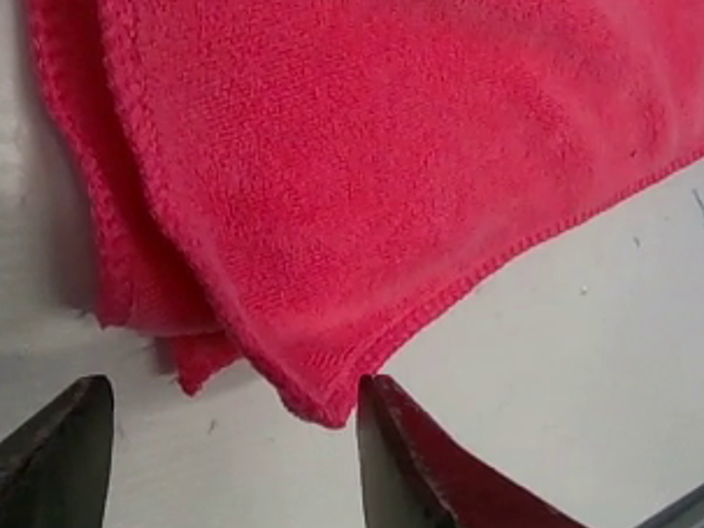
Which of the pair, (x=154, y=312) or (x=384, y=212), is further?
(x=384, y=212)

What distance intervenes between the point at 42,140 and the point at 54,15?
0.022 meters

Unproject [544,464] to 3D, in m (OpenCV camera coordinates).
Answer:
(0.064, 0.067, 0.312)

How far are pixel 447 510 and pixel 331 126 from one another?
10.5 centimetres

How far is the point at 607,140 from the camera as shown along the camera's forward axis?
0.246 metres

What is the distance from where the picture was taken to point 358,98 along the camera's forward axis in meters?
0.183

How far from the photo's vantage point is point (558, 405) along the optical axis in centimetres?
30.7

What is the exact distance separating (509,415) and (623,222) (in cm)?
7.4

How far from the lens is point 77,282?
164 mm

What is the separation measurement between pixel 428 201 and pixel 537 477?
0.467 ft

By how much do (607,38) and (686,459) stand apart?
232 millimetres

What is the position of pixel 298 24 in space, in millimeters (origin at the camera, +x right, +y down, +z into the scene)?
(-10, -45, 167)

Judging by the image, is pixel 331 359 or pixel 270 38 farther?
pixel 331 359

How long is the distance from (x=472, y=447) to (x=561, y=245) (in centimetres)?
6.6

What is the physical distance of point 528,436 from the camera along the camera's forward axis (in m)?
0.299

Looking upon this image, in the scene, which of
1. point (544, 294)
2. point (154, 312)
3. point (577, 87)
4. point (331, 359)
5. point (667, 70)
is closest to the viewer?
point (154, 312)

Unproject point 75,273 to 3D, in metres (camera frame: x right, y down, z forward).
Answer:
(-0.051, 0.002, 0.163)

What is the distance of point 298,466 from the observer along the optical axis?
0.729ft

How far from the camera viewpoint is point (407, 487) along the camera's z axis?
96 millimetres

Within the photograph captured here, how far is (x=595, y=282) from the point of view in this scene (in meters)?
0.301

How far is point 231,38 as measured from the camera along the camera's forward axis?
0.156 m

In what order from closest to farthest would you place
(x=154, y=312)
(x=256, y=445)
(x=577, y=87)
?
(x=154, y=312), (x=256, y=445), (x=577, y=87)

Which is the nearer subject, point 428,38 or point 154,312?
point 154,312
